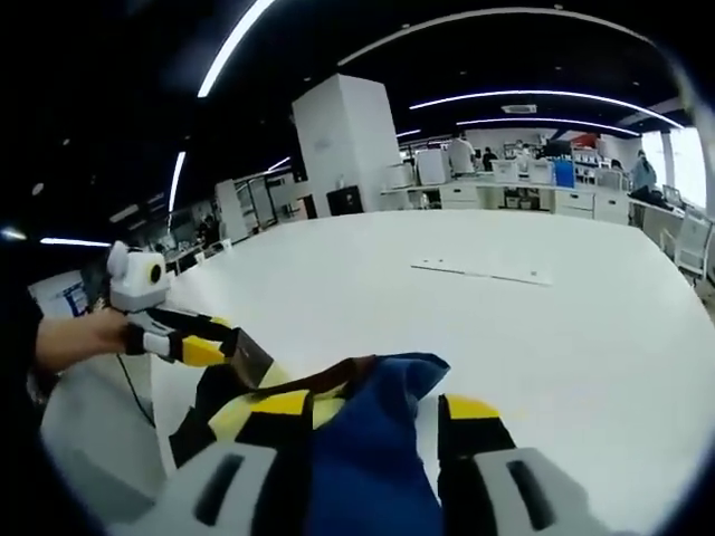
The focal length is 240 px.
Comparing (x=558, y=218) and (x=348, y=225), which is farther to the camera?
(x=348, y=225)

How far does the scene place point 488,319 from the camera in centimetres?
29.1

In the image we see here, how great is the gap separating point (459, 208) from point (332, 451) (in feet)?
7.646

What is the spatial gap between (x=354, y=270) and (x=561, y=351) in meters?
0.450

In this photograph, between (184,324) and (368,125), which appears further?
(368,125)

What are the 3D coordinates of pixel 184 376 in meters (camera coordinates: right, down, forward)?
(-0.323, 0.158, 0.291)

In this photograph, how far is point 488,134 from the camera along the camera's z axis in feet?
15.898

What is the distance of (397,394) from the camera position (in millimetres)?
152

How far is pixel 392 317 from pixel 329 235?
0.730 meters

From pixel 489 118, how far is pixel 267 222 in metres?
6.878

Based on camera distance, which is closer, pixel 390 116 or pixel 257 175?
pixel 390 116

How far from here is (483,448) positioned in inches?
2.33

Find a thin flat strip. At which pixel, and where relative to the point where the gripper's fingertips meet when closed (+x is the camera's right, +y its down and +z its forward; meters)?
(480, 270), offset (0.201, -0.085, 0.291)

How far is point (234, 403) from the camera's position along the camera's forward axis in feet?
0.538

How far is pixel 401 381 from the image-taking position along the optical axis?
0.153 metres

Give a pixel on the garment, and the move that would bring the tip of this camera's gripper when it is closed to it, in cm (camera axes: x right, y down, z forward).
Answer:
[358,436], offset (-2.0, 5.4, 1.8)

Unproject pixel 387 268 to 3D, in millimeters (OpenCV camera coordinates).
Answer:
(37, -39, 522)

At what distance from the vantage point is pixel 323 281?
0.531 m

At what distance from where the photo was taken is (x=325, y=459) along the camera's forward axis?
5.49 inches
